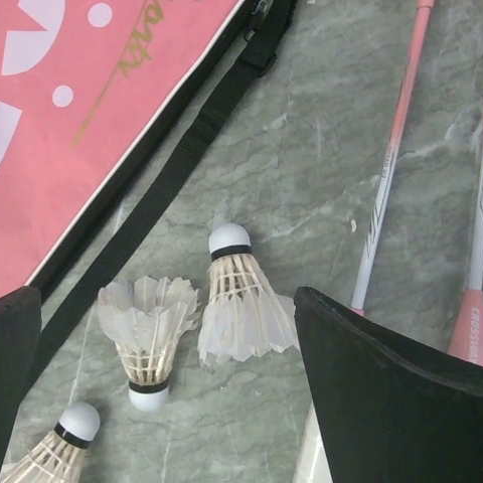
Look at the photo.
gripper axis vs the black strap: inside 2.6 centimetres? no
What side-to-side motion aligns the claw with the white feather shuttlecock at pixel [79, 427]? A rough figure will do. left: 6 centimetres
How much more must the gripper move forward for its fingers to be level with the black strap? A rough figure will do. 20 centimetres
How far does the camera sit from the white feather shuttlecock at pixel [79, 427]? A rough figure will do. 28 centimetres
